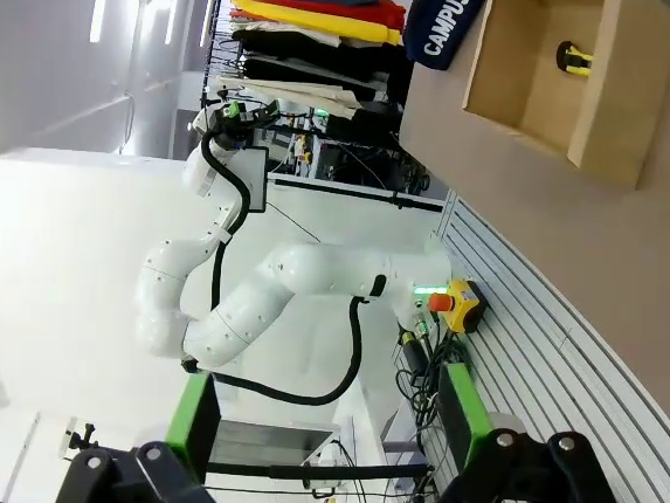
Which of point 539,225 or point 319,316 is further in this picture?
point 319,316

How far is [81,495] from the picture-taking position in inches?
2.87

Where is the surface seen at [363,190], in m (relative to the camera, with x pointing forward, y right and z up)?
(1.265, 0.085, 0.184)

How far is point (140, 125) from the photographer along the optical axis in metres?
4.294

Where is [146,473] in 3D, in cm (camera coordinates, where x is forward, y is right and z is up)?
(8.4, -4.4, -5.3)

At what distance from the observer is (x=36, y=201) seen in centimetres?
165.3

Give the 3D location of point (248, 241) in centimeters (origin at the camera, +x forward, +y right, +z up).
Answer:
(117.7, -24.3, 2.8)

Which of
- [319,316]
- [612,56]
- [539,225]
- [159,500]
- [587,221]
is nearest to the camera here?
[159,500]

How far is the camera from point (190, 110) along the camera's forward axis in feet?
19.840

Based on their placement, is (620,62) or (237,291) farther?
(237,291)

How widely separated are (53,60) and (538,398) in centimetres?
295.0

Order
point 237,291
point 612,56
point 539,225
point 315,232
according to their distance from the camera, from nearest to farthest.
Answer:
point 612,56 < point 539,225 < point 237,291 < point 315,232

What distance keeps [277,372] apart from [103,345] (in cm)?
113.3

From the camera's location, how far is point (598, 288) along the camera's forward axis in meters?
0.365

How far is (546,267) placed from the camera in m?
0.448

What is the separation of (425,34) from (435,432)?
2.748 feet

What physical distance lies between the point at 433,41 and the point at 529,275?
454 mm

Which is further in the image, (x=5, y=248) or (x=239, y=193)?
(x=5, y=248)

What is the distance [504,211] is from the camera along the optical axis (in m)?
0.548

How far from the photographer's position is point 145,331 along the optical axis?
872 millimetres

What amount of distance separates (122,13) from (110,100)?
2.609 ft

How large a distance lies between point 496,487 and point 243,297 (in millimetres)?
825

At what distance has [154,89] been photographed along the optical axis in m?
4.518
